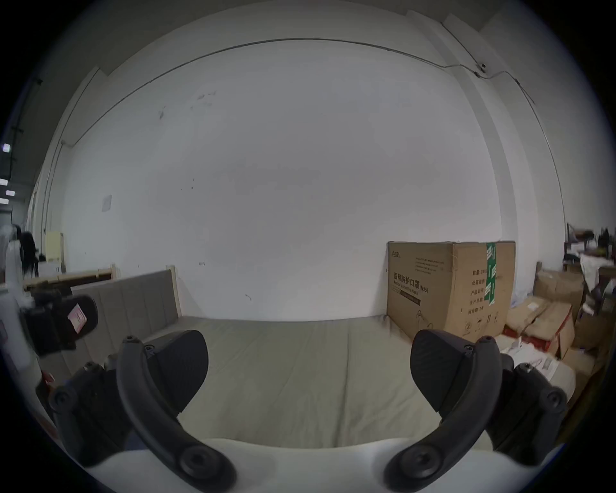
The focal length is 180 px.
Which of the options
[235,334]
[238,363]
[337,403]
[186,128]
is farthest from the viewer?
[186,128]

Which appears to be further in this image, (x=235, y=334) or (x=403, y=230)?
(x=403, y=230)

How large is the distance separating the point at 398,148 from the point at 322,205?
732mm

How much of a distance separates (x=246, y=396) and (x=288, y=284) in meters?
0.739

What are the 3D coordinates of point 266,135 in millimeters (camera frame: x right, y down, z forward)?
(-295, -782, 1113)

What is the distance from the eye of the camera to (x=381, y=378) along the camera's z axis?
1.709 feet

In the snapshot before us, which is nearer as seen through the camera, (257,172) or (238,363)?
(238,363)

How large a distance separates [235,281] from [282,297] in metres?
0.330

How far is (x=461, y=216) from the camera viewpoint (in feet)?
3.644

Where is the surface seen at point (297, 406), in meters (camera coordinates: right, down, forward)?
(-0.031, 0.496, 0.424)

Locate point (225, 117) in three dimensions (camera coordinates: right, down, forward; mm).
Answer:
(-647, -1014, 1106)

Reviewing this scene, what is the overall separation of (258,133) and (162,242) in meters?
1.098

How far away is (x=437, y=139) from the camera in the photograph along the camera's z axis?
3.580 ft

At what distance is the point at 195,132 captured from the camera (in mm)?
1107

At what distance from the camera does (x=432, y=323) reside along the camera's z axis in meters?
0.619

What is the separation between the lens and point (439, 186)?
43.74 inches

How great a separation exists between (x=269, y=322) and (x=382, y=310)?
30.33 inches

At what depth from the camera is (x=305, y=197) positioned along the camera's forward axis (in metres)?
1.127

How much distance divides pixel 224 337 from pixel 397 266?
1084mm

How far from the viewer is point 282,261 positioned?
1136 millimetres

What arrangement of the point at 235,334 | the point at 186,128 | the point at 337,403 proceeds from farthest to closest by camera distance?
the point at 186,128 → the point at 235,334 → the point at 337,403

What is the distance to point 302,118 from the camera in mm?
1108

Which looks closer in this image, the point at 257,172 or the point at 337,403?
the point at 337,403
